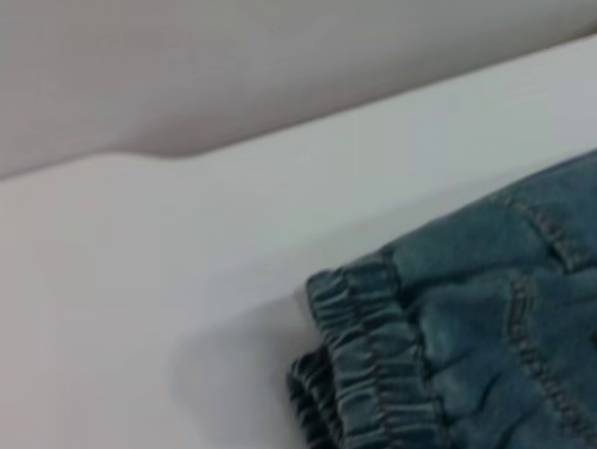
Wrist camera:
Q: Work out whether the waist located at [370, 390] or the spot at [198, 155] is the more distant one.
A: spot at [198, 155]
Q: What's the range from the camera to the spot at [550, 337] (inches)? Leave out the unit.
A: 11.0
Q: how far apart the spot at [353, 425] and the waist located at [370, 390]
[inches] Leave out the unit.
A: 0.6
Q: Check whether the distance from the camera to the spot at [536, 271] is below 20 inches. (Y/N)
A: Y
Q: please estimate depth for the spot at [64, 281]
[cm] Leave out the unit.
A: 31.5
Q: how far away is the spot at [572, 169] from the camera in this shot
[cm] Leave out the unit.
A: 32.3
